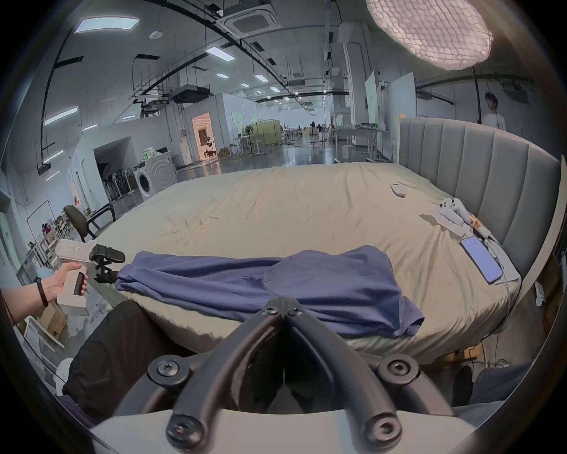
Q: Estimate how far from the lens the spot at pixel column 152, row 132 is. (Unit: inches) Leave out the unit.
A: 194.8
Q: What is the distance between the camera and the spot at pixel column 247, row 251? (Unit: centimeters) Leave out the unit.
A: 39.7
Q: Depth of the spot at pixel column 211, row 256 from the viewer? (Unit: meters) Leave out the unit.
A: 0.368
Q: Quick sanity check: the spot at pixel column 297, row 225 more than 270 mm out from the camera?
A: Yes.
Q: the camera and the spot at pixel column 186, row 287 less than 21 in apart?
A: Yes.
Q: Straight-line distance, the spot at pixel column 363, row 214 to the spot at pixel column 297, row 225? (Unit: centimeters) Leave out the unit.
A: 21.0
